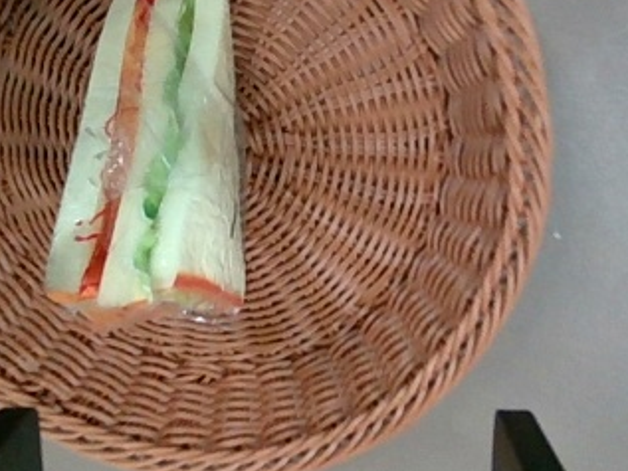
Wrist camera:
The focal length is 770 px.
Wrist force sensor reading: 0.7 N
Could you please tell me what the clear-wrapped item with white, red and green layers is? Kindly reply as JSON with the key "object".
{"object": "sandwich"}
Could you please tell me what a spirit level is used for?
A spirit level is used to check whether a surface is perfectly horizontal or vertical.
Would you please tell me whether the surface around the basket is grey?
Yes, the surface around the basket is grey.
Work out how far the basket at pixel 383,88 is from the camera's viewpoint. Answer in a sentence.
The distance from the camera to the basket at pixel 383,88 is 334 millimeters.
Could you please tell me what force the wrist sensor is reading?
The wrist force sensor is reading 0.7 N.
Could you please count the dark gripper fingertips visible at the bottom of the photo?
Two fingertips.
